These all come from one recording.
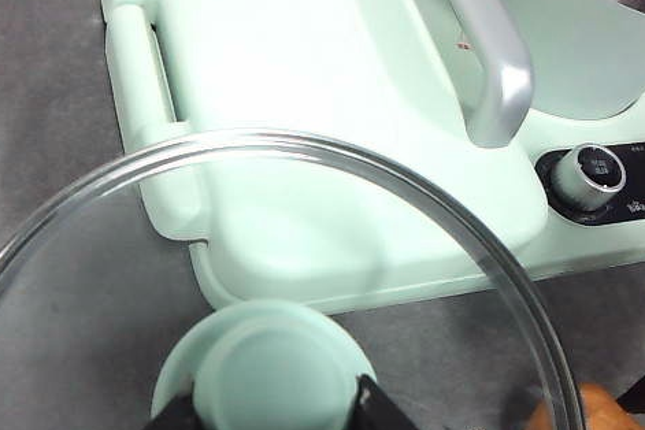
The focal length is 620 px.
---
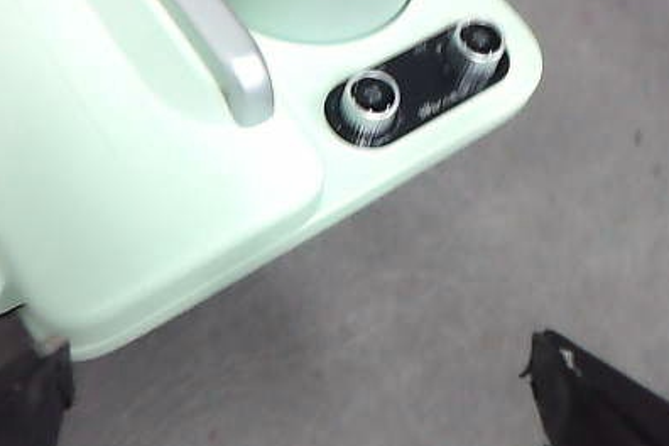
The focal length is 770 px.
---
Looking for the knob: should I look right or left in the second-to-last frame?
right
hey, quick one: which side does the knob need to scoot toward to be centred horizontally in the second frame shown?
left
